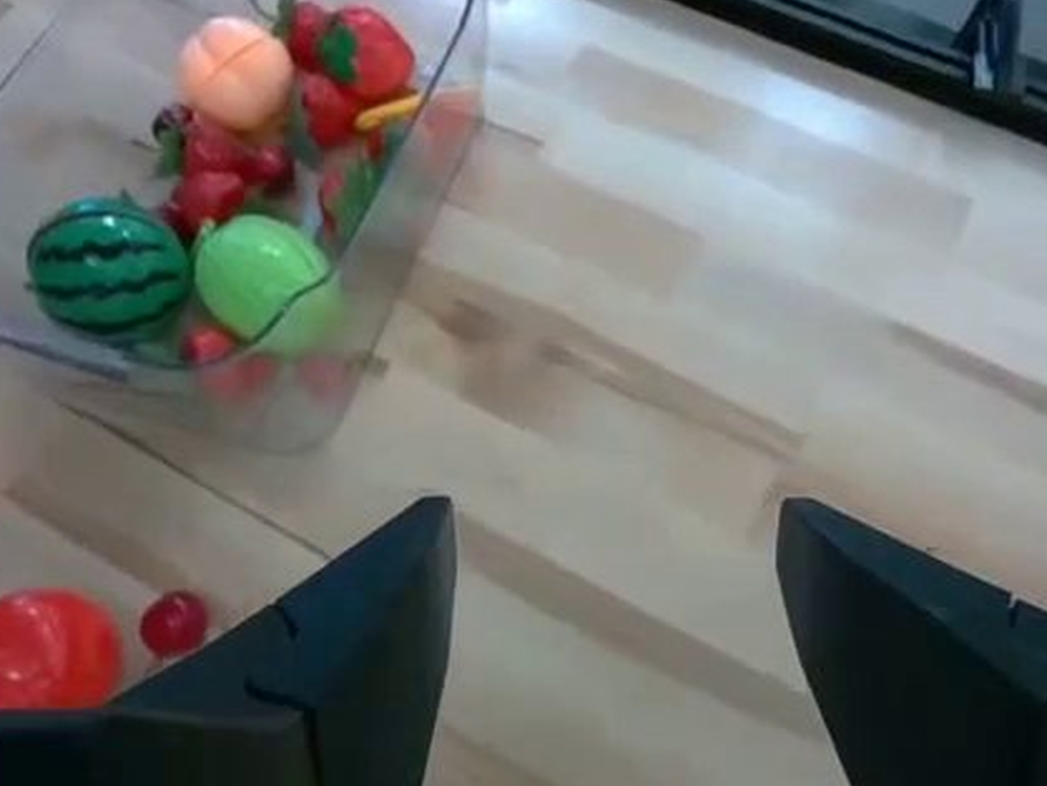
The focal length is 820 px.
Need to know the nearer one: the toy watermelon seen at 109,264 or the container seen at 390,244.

toy watermelon

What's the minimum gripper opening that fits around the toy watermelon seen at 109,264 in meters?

0.058

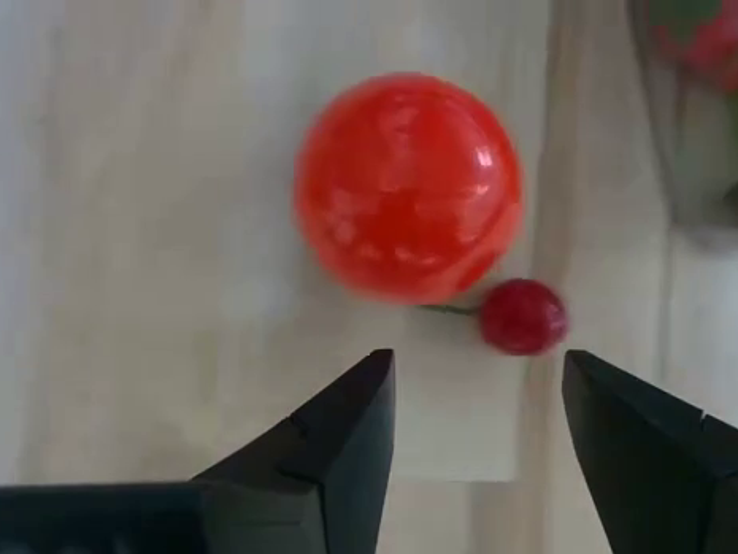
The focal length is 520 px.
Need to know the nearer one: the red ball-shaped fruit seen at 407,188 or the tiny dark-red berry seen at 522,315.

red ball-shaped fruit

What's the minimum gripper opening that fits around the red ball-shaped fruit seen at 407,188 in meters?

0.051

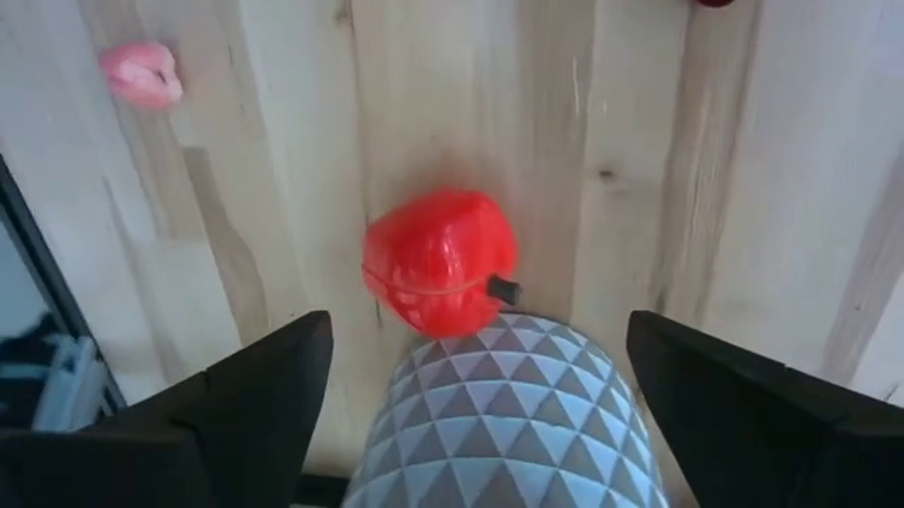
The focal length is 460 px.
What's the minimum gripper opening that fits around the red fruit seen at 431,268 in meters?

0.056

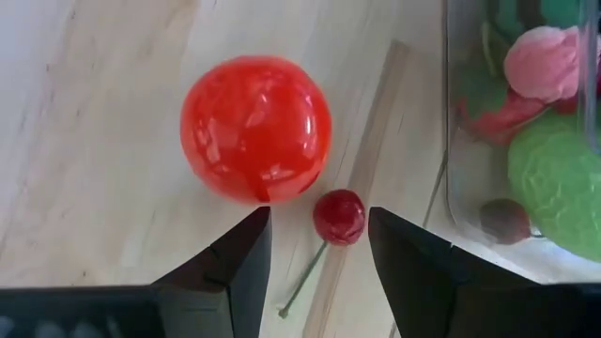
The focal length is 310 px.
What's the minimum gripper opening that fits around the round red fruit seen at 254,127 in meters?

0.051

